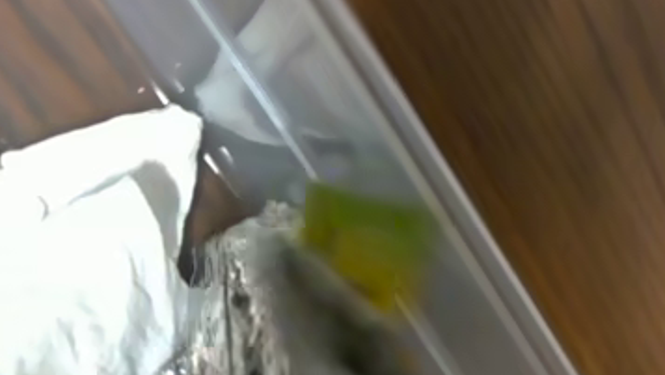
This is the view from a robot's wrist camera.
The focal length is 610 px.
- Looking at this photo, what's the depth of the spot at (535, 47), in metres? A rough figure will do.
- 0.21 metres
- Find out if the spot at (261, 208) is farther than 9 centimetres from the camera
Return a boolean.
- true
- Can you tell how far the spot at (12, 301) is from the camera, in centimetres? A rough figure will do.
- 13 centimetres
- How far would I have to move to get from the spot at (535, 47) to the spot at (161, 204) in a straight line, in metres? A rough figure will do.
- 0.13 metres
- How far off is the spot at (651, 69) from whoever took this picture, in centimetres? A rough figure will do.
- 22 centimetres
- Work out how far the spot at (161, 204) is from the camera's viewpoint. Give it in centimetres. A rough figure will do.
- 14 centimetres
